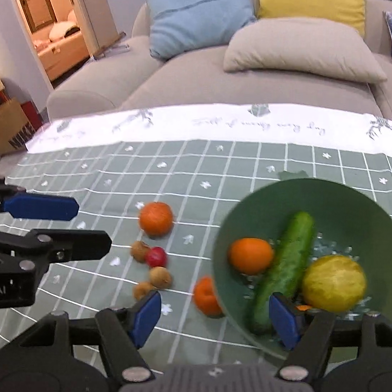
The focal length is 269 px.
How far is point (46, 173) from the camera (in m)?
0.53
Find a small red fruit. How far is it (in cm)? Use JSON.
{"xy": [156, 256], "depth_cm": 32.7}
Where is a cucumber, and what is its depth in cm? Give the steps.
Position in the image: (286, 263)
Edges: (269, 266), (300, 282)
Size in pixels = sqrt((300 - 269)^2 + (282 - 266)^2) = 35 px
Actual size: about 3.5 cm
Distance from the camera = focal length * actual size / size in pixels = 269 * 3.5 / 35 = 26.9 cm
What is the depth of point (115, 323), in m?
0.08
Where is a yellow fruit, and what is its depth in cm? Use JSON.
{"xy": [334, 283], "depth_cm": 23.3}
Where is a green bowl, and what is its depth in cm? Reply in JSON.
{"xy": [388, 222], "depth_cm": 24.3}
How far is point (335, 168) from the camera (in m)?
0.40
